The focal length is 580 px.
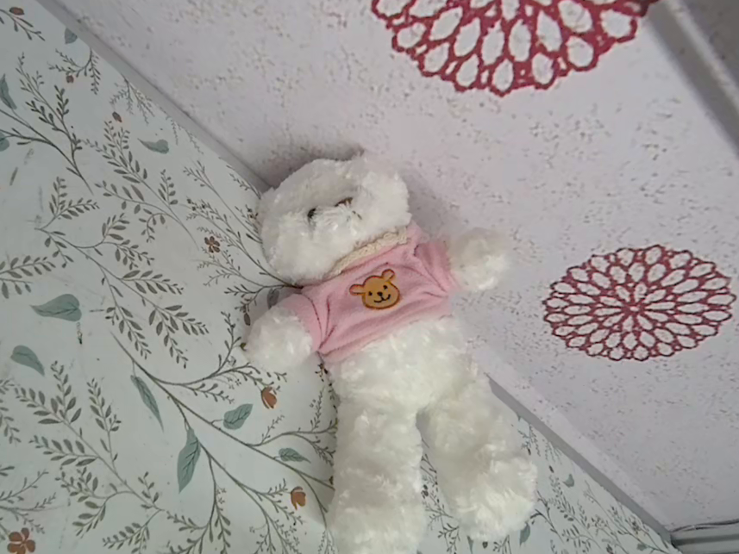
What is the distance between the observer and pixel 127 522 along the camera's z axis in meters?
0.337

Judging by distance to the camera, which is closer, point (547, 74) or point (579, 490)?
point (547, 74)

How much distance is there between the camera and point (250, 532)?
39.5 cm

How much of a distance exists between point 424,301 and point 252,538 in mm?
209

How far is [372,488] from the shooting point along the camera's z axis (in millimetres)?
402

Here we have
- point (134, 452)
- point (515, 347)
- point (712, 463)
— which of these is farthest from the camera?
point (712, 463)

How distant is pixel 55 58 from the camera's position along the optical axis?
421mm

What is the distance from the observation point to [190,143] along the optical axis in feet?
1.600

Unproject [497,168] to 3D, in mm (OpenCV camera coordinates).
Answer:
(109, -91, 533)

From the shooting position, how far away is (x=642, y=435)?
77.3 centimetres

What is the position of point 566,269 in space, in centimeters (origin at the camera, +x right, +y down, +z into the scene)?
(18.9, -0.8, 60.3)

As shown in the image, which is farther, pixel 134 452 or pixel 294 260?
pixel 294 260

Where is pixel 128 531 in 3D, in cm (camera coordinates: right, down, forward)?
(-14.7, 14.3, 33.5)

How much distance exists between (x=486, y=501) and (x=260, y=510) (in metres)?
0.160

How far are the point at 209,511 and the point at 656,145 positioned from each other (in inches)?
17.10

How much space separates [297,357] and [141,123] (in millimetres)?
221

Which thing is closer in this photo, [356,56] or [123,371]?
[123,371]

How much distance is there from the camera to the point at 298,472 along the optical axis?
44.1 cm

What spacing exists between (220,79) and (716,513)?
0.841 m

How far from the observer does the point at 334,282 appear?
0.468 m

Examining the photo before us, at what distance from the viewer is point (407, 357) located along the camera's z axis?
1.515ft

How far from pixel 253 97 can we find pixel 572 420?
549mm

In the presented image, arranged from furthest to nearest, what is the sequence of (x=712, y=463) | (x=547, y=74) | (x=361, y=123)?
(x=712, y=463) → (x=361, y=123) → (x=547, y=74)
